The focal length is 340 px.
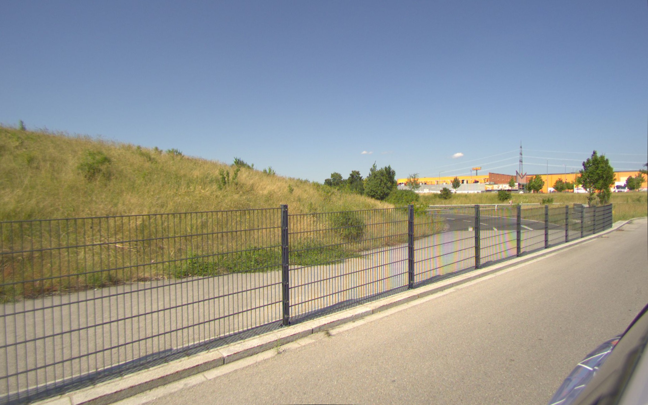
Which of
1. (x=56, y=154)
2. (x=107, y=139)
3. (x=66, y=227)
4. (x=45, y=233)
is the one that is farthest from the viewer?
(x=107, y=139)

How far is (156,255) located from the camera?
27.1 feet

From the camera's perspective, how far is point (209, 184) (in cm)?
1619

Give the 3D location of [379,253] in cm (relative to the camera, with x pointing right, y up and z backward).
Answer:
(197, -175, -1100)

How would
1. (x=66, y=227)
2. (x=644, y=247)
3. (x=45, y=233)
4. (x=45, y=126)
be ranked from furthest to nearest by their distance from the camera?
(x=45, y=126) > (x=644, y=247) > (x=66, y=227) > (x=45, y=233)

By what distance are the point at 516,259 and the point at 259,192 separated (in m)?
13.2

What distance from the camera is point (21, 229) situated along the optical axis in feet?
30.5

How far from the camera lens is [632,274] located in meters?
6.79

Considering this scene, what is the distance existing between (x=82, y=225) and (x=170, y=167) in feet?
32.9

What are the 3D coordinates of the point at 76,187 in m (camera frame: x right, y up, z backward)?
(-8.95, 0.40, -12.32)

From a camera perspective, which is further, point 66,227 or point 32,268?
point 66,227

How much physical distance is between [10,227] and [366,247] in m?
10.8

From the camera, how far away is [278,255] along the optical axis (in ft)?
31.9

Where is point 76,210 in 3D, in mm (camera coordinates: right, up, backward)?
(-7978, -368, -10999)

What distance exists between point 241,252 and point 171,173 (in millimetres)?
11212

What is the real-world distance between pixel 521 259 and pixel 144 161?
17.0 metres

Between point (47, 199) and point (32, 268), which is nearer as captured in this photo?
point (32, 268)

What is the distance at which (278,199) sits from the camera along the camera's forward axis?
17.7 m

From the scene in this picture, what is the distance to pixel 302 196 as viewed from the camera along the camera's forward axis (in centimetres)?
2100

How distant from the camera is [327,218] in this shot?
16.1m

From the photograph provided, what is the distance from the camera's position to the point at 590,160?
101 ft

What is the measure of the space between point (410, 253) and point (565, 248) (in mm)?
4947

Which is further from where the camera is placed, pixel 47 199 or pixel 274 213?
pixel 274 213
